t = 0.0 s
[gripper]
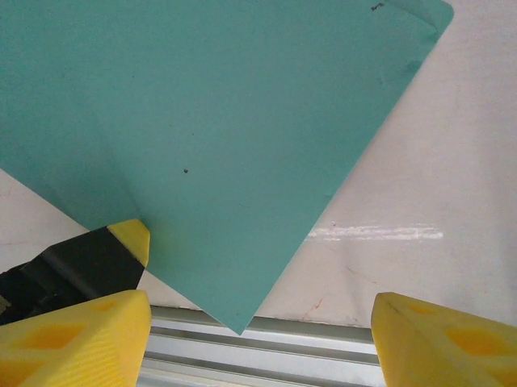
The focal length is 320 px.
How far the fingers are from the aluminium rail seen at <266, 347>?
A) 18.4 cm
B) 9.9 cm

A

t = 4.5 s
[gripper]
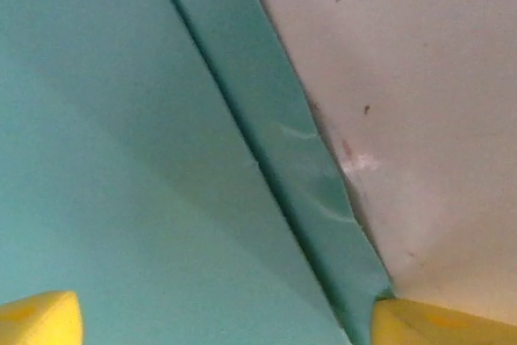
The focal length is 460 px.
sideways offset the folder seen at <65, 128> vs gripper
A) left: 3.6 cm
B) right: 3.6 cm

A

